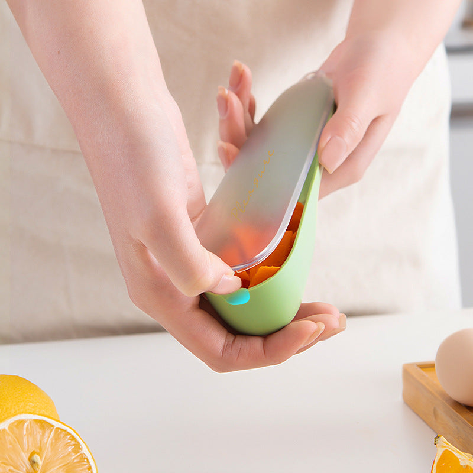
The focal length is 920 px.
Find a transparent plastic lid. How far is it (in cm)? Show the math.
Location: (266, 177)
Edges: (222, 258), (321, 74)
Apparent size = sqrt((321 - 222)^2 + (258 - 74)^2) = 209 px
Physical size: about 11.8 cm
Depth = focal length * physical size / apparent size = 920 * 11.8 / 209 = 51.9 cm
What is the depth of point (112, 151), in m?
0.448
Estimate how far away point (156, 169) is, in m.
0.433
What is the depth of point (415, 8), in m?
0.615
